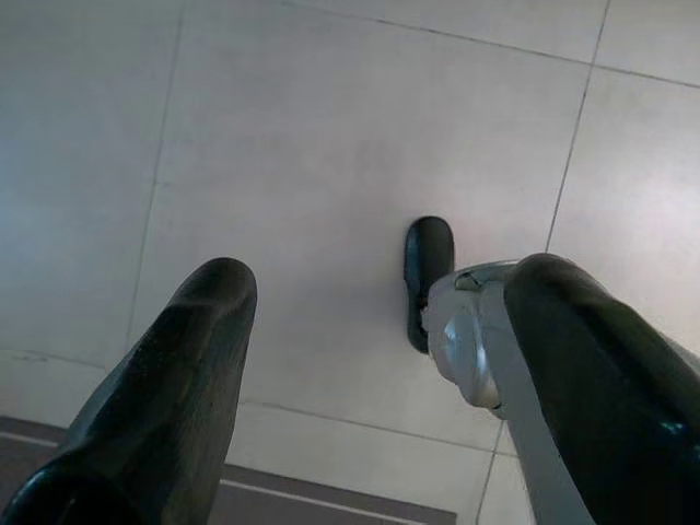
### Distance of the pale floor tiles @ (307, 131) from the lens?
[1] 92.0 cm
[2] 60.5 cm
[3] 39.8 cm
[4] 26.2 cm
2

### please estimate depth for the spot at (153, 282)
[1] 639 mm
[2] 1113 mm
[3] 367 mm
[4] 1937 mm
1

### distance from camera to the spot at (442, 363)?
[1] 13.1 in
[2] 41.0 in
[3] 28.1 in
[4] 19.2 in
1

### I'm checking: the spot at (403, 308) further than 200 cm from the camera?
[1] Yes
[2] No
2

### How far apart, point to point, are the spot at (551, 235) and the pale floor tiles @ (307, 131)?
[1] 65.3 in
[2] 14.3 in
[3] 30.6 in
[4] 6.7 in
2

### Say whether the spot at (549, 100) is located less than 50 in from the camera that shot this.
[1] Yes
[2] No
1

